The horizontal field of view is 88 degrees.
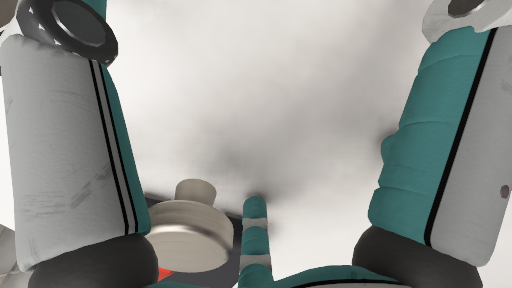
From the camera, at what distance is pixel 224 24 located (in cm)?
12.2

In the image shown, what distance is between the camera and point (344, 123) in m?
0.160

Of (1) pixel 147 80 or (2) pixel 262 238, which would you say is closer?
(1) pixel 147 80

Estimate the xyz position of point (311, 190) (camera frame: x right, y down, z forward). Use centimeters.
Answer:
(4.2, 3.6, 20.3)

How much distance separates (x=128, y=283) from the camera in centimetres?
4.1

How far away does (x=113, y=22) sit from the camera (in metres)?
0.124

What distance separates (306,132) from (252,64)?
0.055 m

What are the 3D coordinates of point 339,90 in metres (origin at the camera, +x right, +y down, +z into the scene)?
(0.045, -0.029, 0.145)

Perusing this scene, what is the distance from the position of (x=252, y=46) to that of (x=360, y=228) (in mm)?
190

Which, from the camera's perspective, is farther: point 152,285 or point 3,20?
point 3,20

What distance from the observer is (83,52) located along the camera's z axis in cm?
5.3

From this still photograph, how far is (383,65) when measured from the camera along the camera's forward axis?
13.5 centimetres

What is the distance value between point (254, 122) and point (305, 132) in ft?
0.106

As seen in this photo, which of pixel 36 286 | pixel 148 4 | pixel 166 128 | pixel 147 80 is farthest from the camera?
pixel 166 128

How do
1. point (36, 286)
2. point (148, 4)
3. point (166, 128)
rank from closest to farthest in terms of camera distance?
point (36, 286)
point (148, 4)
point (166, 128)

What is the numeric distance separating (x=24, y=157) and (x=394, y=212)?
61 mm

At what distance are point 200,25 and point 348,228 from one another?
0.675ft

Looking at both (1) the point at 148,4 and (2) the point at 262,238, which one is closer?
(1) the point at 148,4

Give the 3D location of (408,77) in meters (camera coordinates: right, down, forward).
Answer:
(0.080, -0.035, 0.139)

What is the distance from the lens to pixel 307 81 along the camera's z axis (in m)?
0.141

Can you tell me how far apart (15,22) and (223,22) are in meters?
0.084

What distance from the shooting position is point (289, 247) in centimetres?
26.4

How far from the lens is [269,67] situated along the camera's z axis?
0.136 metres
